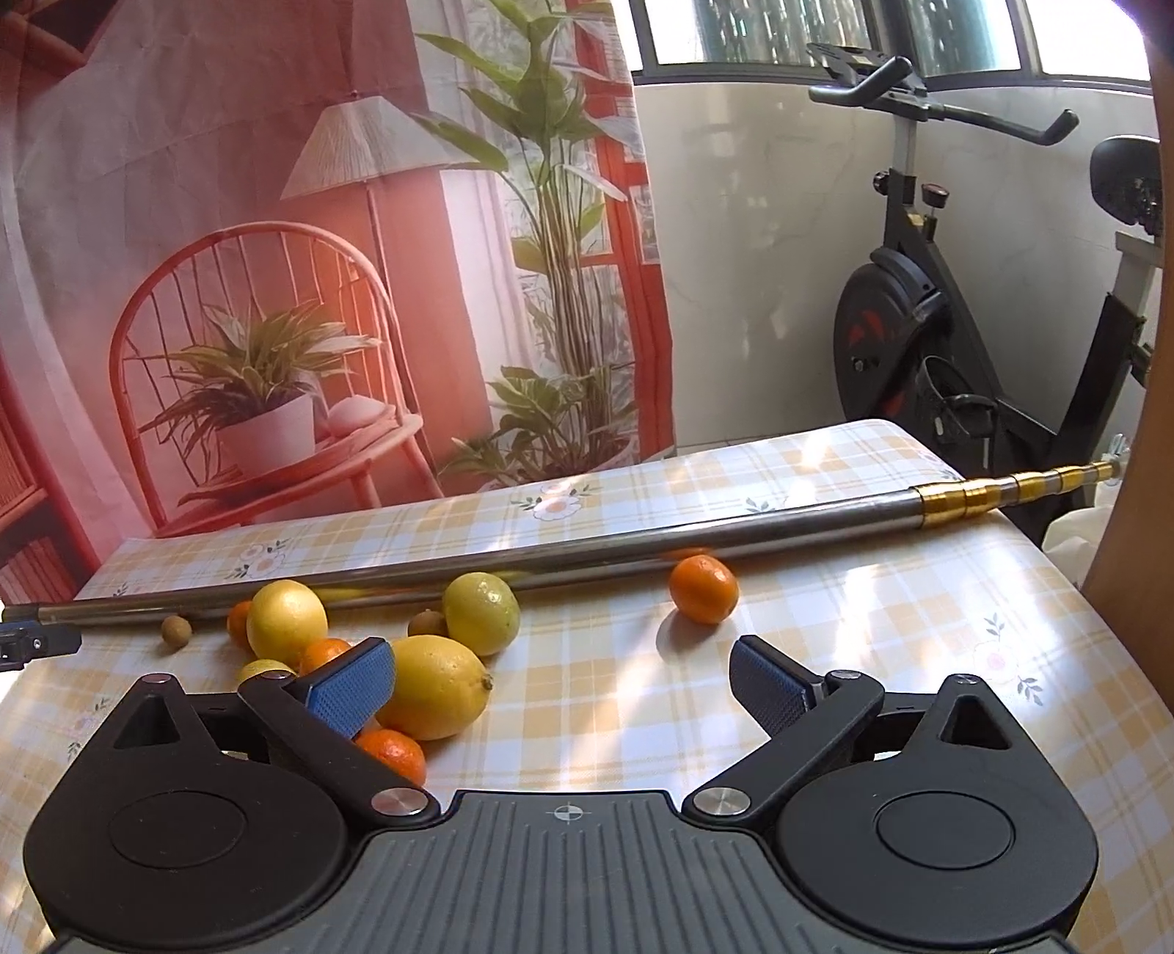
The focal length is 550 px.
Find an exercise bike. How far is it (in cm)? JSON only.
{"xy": [954, 352], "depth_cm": 77.1}
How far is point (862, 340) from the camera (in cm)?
106.7
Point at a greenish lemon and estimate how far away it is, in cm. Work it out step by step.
Location: (481, 613)
Endpoints: (446, 588), (516, 635)
Span in the image = √((516 - 446)² + (635 - 588)²) = 84 px
Actual span ≈ 4.7 cm
Distance = focal length × actual span / span in the image = 550 × 4.7 / 84 = 30.8 cm
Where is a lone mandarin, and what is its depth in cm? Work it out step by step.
Location: (704, 589)
Endpoints: (676, 563), (729, 615)
Span in the image = √((729 - 676)² + (615 - 563)²) = 74 px
Actual span ≈ 4.2 cm
Distance = focal length × actual span / span in the image = 550 × 4.2 / 74 = 31.2 cm
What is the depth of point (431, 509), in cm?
48.0
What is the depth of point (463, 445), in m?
0.86
